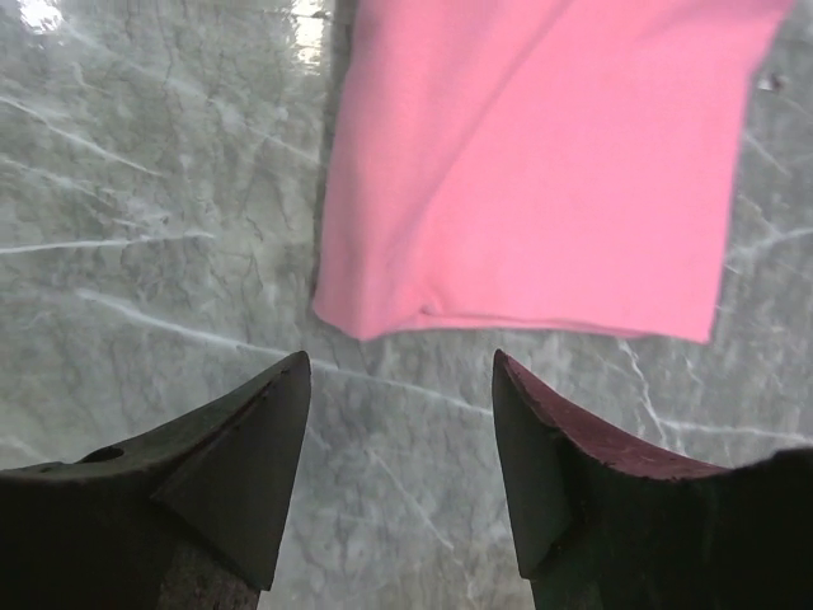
Measured from the fingertips, the pink cloth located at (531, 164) is 10 cm away.
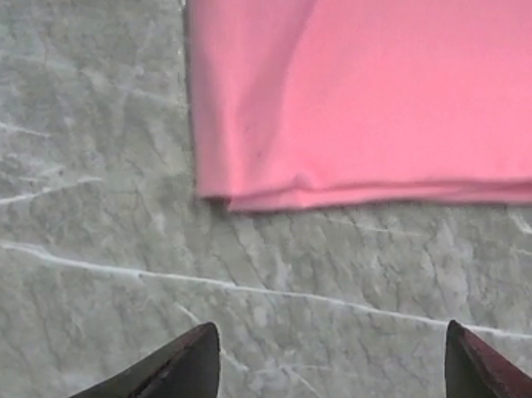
Measured from the fingertips, the pink cloth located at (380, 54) is 18 cm away.
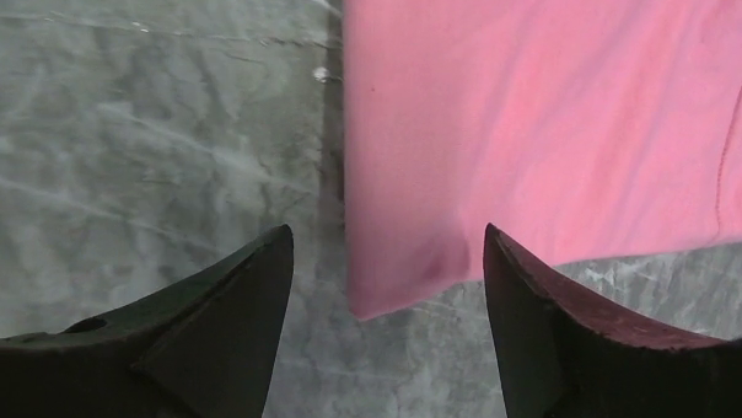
Measured from the fingertips, the pink cloth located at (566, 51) is 9 cm away.
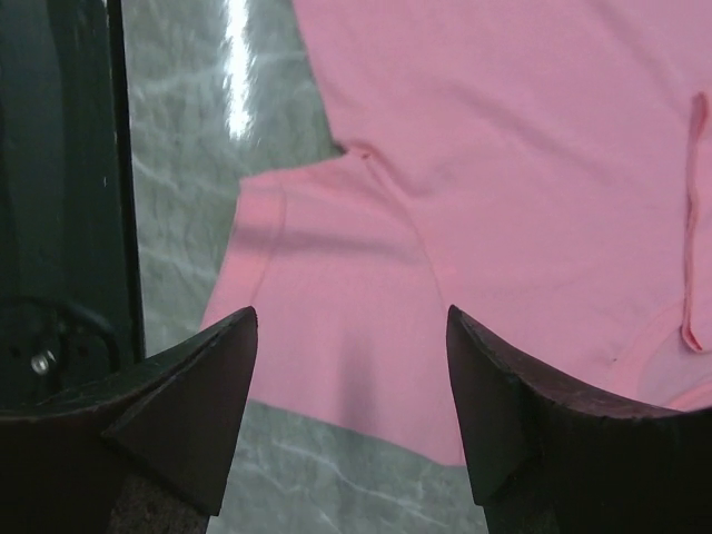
Measured from the fingertips, the pink cloth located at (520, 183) is 17 cm away.
